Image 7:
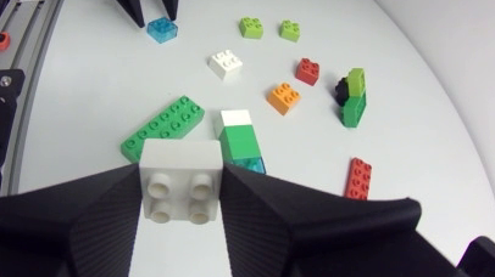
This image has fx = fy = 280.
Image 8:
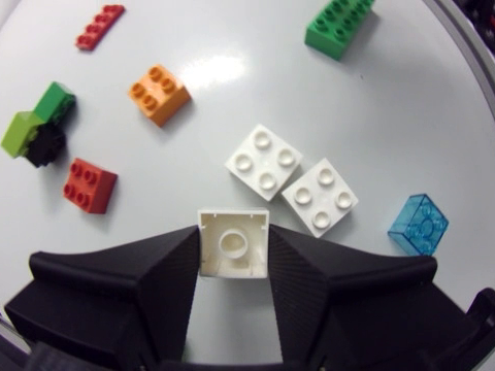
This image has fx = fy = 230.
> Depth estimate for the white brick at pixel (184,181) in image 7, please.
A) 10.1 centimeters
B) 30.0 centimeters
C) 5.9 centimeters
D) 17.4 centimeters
A
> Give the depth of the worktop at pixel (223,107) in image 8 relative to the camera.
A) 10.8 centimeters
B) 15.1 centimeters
B
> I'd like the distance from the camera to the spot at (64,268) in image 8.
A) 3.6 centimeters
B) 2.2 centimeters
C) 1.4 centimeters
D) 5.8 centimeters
A
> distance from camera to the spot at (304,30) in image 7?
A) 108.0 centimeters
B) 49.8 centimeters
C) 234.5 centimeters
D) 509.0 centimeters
B
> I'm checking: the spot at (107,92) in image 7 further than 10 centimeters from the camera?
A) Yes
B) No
A
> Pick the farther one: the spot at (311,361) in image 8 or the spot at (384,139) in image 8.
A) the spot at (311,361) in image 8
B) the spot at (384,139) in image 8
B
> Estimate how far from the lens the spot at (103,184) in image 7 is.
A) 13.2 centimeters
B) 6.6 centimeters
B
